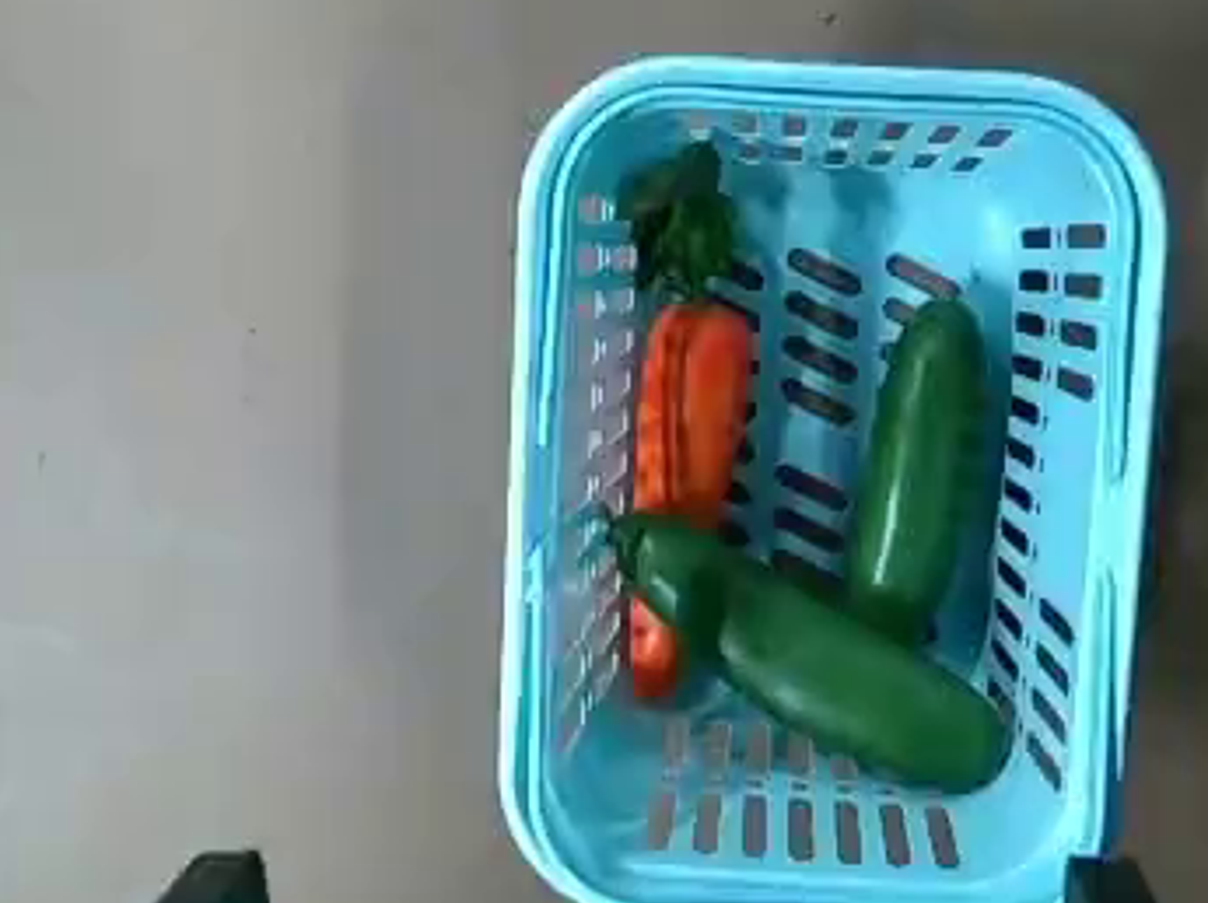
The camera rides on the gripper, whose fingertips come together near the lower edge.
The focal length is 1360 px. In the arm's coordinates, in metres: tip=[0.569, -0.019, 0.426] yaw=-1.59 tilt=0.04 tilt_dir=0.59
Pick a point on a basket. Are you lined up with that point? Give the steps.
Basket: at (551, 736)
Going straight down, the gripper lands at: (759, 444)
Gap right in the picture ≈ -0.066 m
Gap up in the picture ≈ -0.080 m
Picture right, in the arm's axes = (cos(yaw), sin(yaw)) = (cos(-1.59), sin(-1.59)) = (-0.019, -1.000)
Picture up, in the arm's axes = (-sin(yaw), cos(yaw)) = (1.000, -0.019)
Move = gap right · picture right + gap up · picture up = -0.066 · (-0.019, -1.000) + (-0.080) · (1.000, -0.019) = (-0.079, 0.068) m
New position = tip + move = (0.569, -0.019) + (-0.079, 0.068) = (0.490, 0.049) m
Length of the move = √((-0.079)² + 0.068²) = 0.104 m
Lined up (within 0.02 m)? 0.104 ≥ 0.02, so no
